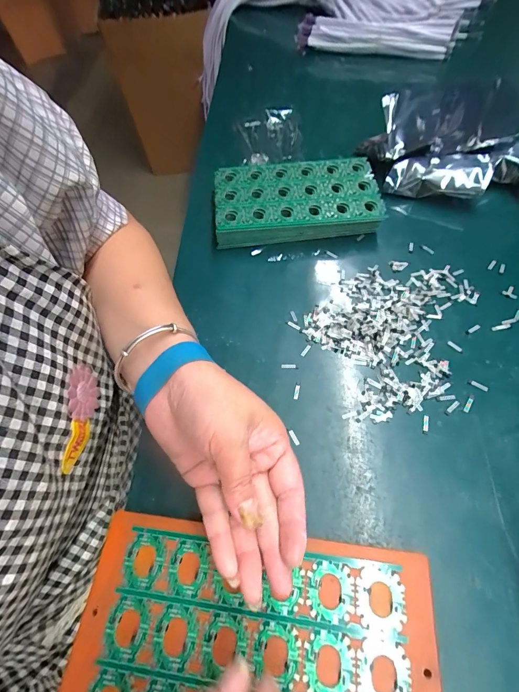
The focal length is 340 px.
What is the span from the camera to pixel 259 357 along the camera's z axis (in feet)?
1.160

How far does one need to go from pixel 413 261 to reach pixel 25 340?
392mm

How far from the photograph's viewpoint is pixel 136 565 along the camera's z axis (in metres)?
0.251

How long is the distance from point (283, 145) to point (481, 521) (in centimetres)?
54.2

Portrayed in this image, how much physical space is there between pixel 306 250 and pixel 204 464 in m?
0.290

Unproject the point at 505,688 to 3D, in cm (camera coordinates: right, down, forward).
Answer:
(15.6, 21.7, 21.5)

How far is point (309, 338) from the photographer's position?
0.360m

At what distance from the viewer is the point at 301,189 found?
1.423 feet

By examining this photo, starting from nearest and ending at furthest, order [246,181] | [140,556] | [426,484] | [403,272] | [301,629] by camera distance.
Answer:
[301,629] < [140,556] < [426,484] < [403,272] < [246,181]

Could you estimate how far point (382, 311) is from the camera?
1.213 feet

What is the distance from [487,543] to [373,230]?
0.343 meters

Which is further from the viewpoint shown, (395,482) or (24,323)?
(395,482)

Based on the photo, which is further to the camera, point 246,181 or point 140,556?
point 246,181

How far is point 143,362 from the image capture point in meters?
0.246

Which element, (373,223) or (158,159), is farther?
(158,159)

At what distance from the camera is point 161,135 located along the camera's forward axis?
1451 millimetres

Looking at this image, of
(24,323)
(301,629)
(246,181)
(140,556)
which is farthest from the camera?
(246,181)

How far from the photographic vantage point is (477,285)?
381mm

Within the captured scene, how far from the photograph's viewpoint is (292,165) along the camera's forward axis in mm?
451

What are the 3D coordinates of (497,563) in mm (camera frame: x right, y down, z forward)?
(175, 160, 250)

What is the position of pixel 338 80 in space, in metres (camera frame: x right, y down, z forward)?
(0.160, -0.539, 0.690)

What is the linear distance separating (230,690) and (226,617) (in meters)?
0.077

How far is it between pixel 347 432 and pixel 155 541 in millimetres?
181
